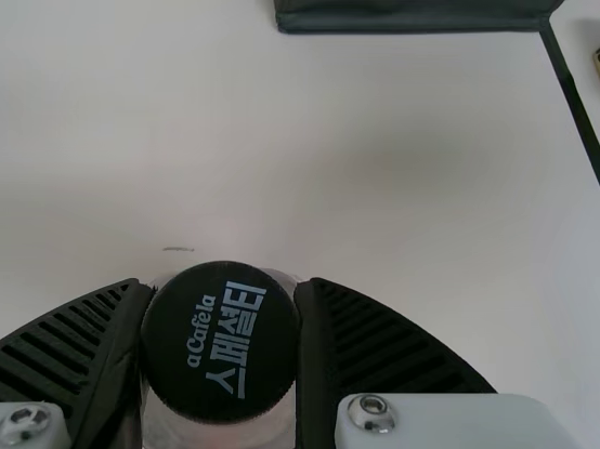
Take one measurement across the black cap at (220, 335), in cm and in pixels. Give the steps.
Real span ≈ 3.8 cm
Edges: (220, 262), (220, 422)
Apparent span = 422 - 262 = 160 px
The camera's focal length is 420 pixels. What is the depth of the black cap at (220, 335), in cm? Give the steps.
Depth = focal length × real span / apparent span = 420 × 3.8 / 160 = 10.0 cm
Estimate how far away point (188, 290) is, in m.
0.104
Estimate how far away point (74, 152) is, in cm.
32.9
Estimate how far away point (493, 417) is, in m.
0.067
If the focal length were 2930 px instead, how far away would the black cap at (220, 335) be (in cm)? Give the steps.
Depth = focal length × real span / apparent span = 2930 × 3.8 / 160 = 69.6 cm
